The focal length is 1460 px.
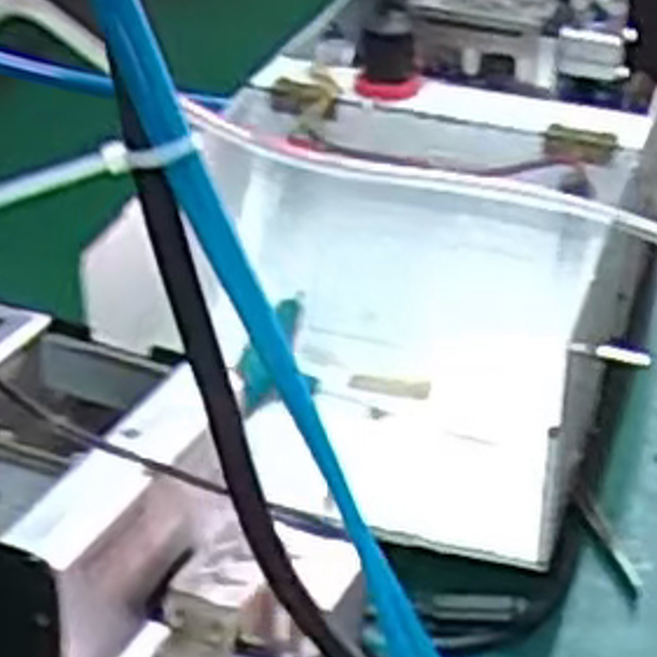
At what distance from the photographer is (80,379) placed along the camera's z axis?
1.890 feet

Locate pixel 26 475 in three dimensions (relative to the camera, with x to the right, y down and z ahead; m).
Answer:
(-0.106, 0.052, 0.531)

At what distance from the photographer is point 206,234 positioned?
0.974ft

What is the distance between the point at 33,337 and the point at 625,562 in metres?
0.30

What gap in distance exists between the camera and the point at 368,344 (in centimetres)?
77.4

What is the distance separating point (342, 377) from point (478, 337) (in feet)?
0.24

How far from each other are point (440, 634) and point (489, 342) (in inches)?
6.92

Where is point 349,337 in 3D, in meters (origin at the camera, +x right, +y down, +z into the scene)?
(0.011, 0.005, 0.773)

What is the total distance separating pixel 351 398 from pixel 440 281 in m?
0.08

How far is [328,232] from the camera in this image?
775 millimetres

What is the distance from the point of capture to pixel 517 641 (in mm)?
634

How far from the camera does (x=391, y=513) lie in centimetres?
77.1

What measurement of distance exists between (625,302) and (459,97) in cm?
15.4

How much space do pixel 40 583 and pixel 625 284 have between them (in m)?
0.44

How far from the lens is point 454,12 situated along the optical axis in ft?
2.58

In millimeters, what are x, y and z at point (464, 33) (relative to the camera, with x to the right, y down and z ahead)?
(73, -158, 787)

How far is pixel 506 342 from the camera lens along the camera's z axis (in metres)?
0.75

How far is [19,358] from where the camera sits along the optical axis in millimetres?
566
